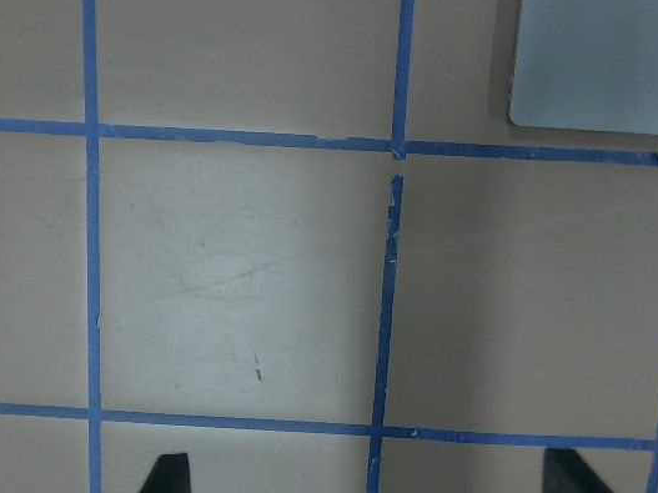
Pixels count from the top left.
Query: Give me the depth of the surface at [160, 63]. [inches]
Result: 17.5 inches
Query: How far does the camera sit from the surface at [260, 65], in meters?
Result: 0.444 meters
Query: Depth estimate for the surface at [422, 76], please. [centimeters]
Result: 44.5 centimeters
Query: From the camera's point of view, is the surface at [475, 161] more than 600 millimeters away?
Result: No
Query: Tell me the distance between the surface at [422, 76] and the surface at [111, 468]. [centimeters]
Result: 41.9 centimeters
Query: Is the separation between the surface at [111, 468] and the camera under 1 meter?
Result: Yes
